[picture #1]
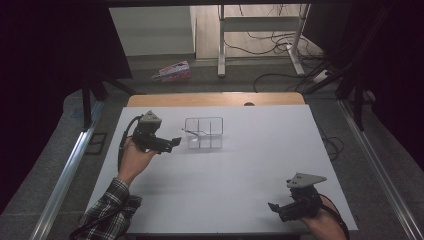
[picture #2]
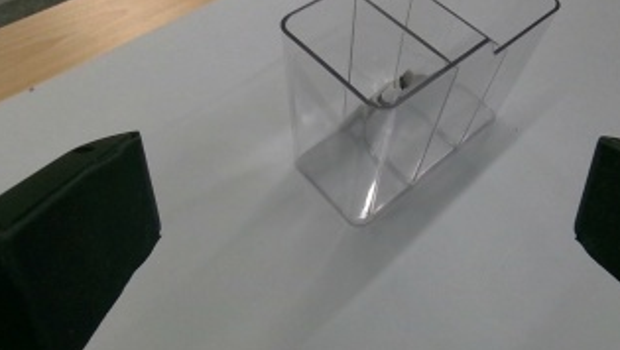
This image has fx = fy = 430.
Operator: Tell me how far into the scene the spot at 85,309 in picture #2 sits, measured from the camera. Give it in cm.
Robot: 7.0cm
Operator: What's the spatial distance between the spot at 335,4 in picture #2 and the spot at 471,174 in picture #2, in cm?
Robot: 13.1cm
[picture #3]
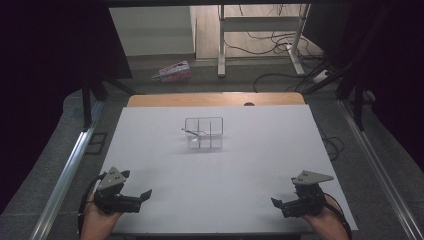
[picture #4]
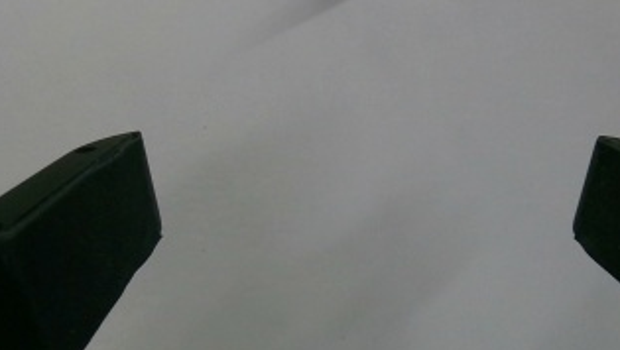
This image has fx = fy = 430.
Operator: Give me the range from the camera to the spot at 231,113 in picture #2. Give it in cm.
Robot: 27.9cm
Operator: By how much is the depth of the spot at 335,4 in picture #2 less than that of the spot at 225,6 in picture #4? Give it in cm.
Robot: 8.9cm
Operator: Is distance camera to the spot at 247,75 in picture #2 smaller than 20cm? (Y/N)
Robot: N
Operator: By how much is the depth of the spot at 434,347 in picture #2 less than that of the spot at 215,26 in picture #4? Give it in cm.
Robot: 6.4cm
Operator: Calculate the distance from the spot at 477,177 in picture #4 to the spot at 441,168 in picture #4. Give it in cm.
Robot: 1.8cm
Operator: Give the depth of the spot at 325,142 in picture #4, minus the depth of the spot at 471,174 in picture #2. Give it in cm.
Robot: -3.5cm
